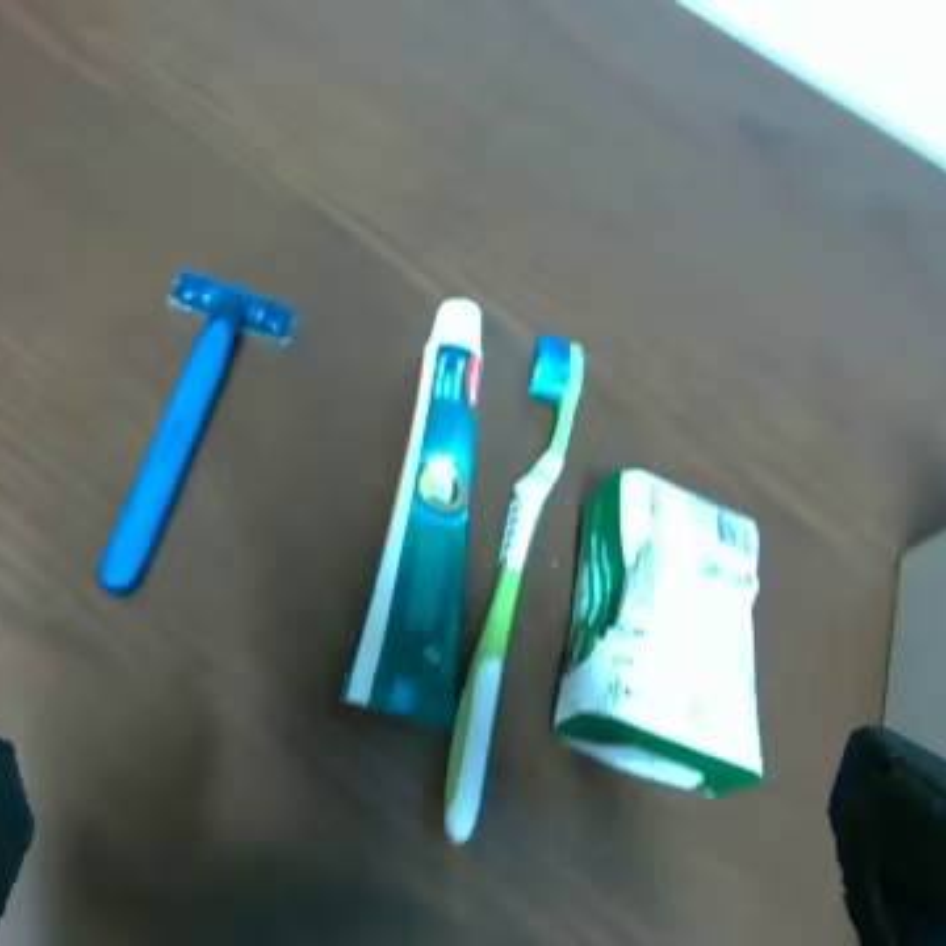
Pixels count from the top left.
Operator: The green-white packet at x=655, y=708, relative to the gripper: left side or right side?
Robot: Right
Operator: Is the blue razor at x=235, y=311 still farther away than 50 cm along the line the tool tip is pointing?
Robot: No
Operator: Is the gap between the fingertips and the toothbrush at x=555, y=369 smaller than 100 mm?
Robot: No
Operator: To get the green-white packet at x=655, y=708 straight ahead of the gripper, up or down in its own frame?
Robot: Down
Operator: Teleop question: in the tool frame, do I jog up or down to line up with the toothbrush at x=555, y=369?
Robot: Down
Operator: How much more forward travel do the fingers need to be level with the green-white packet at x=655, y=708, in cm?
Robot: 10.8 cm
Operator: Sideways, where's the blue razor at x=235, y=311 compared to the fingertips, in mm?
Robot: Left by 57 mm
